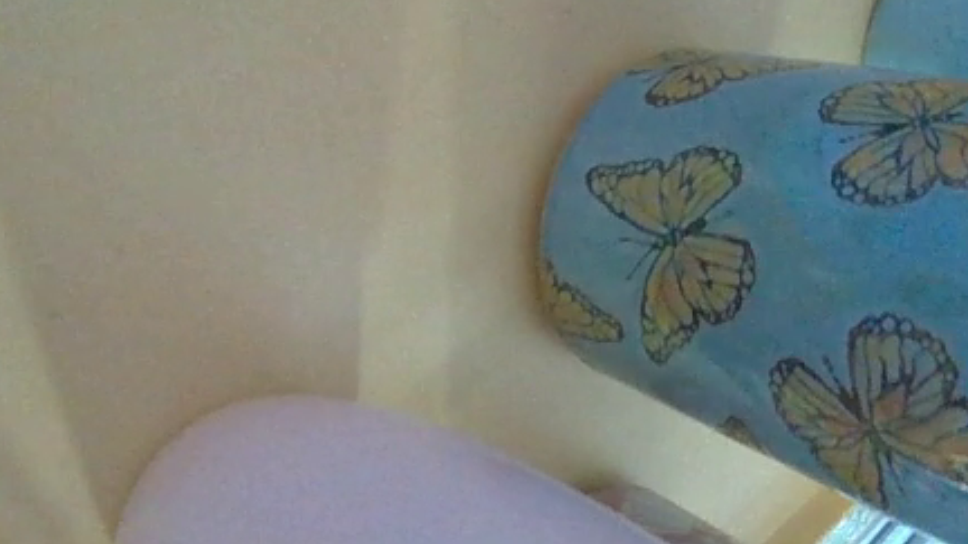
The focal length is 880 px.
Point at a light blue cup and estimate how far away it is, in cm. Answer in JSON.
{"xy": [926, 287], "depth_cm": 13.6}
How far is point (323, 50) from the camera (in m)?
0.16
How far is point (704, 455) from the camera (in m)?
0.29
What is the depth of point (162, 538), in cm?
14.5
